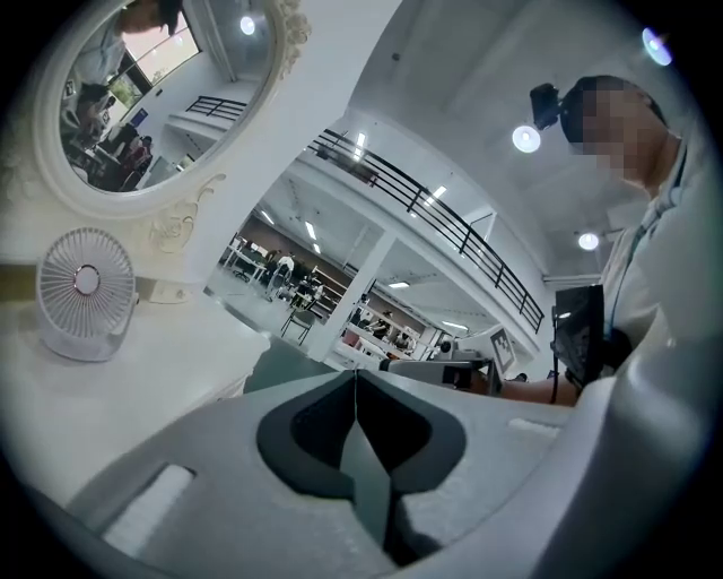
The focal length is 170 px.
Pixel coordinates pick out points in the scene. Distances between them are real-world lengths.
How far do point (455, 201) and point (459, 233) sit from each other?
1558 mm

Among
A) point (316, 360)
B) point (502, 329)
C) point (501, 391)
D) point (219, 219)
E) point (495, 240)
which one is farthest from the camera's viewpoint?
point (495, 240)

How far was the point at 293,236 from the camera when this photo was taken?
553.2 centimetres

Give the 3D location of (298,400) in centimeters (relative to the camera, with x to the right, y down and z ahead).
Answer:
(-2.8, 5.2, 6.8)

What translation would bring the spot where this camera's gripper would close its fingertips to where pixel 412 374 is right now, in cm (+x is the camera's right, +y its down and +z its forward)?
(4.7, 3.6, 5.0)

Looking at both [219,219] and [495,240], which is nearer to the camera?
[219,219]

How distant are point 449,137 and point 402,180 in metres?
1.45

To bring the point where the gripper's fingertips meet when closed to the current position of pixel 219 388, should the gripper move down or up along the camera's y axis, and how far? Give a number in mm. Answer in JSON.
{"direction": "down", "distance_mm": 151}

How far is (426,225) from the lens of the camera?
2.77 m

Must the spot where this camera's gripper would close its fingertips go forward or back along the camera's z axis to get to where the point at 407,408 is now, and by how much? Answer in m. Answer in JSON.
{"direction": "back", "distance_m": 0.047}

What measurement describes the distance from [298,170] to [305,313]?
9.107 feet

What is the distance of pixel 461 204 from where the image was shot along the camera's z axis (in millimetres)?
3978

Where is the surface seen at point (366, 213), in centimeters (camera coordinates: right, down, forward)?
(12.5, -122.5, 267.8)

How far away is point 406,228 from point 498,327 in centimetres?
282.9

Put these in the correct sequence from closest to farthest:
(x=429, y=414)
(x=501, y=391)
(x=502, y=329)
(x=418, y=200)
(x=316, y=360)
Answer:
(x=429, y=414), (x=501, y=391), (x=502, y=329), (x=316, y=360), (x=418, y=200)

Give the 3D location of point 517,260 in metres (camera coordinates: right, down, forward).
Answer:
(4.390, -0.742, 3.691)

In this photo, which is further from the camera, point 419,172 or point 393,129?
point 419,172

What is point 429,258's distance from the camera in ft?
9.23

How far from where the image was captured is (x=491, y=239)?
359.1cm

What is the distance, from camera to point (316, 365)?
2.48m

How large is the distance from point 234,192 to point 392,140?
4229 millimetres

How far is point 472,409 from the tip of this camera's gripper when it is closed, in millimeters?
68

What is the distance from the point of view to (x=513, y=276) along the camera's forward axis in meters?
3.29

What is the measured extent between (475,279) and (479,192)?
2.31 meters

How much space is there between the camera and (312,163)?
250.4 cm

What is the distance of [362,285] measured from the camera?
8.794ft
